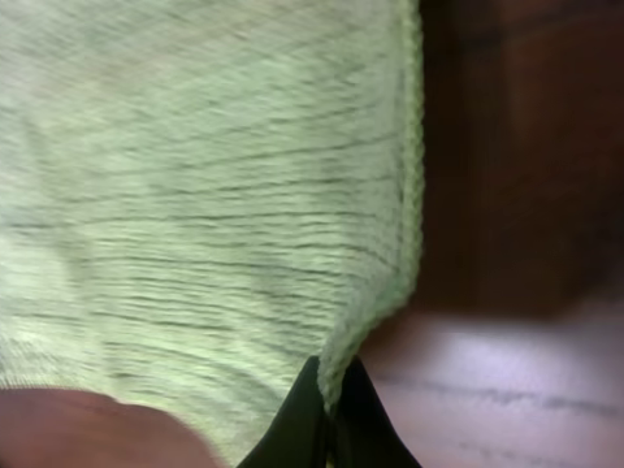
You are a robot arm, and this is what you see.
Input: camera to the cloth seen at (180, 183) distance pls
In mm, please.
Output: 124mm.
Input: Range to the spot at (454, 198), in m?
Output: 0.087m.
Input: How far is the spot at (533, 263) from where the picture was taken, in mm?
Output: 83mm.
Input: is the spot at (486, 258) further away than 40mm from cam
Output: Yes.
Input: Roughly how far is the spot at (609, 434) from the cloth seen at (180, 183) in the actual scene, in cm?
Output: 12.3cm.
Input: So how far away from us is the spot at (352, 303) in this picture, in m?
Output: 0.108m.
